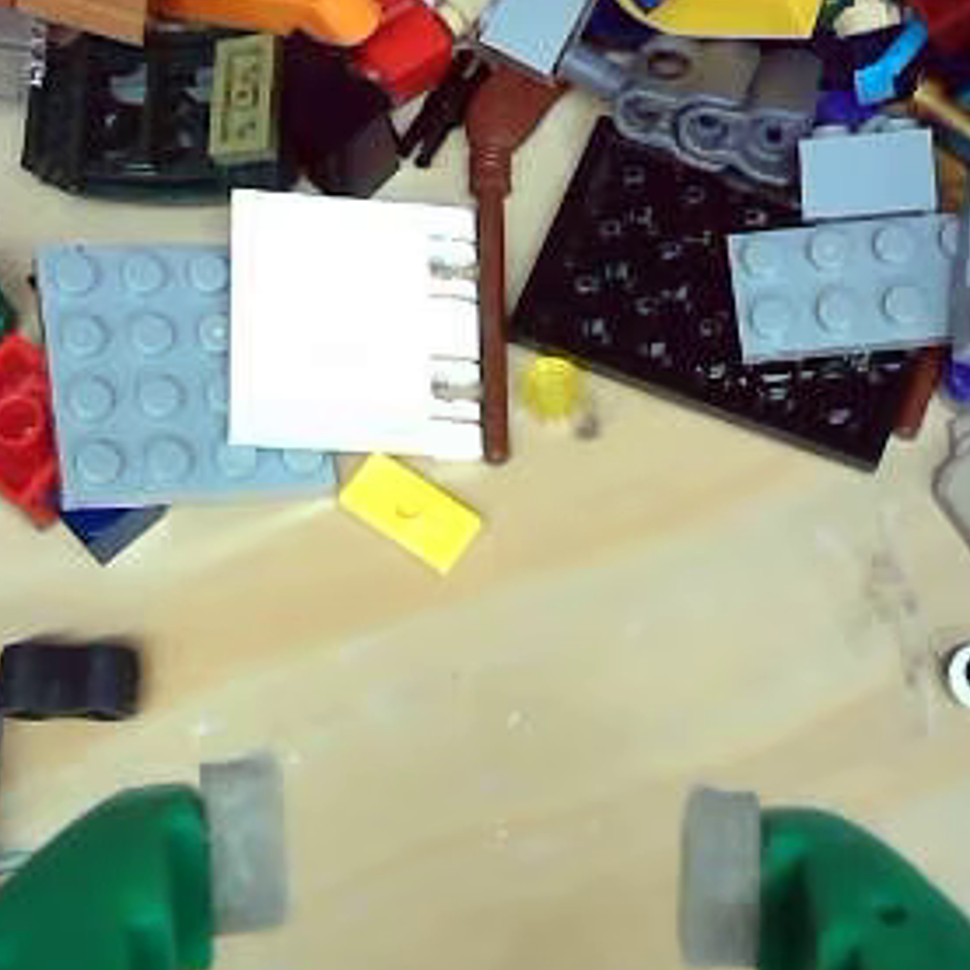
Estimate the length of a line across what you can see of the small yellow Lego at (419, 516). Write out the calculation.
Real span ≈ 2.2 cm
Opposite edges: (349, 470), (466, 547)
Apparent span = √((466 − 349)² + (547 − 470)²) = 140 px
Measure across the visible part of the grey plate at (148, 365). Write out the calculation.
Real span ≈ 4.0 cm
Opposite edges: (176, 246), (197, 501)
Apparent span = √((197 − 176)² + (501 − 246)²) = 256 px
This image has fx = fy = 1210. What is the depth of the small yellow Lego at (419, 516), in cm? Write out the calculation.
Distance = focal length × real span ÷ apparent span = 1210 × 2.2 ÷ 140 = 19.0 cm
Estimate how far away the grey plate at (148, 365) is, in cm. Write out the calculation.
Distance = focal length × real span ÷ apparent span = 1210 × 4.0 ÷ 256 = 18.9 cm
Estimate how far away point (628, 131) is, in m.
0.20
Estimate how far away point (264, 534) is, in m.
0.20
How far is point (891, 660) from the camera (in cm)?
19.6
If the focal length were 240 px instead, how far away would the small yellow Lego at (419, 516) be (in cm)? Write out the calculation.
Distance = focal length × real span ÷ apparent span = 240 × 2.2 ÷ 140 = 3.8 cm
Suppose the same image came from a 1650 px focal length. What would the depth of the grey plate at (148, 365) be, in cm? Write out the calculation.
Distance = focal length × real span ÷ apparent span = 1650 × 4.0 ÷ 256 = 25.8 cm
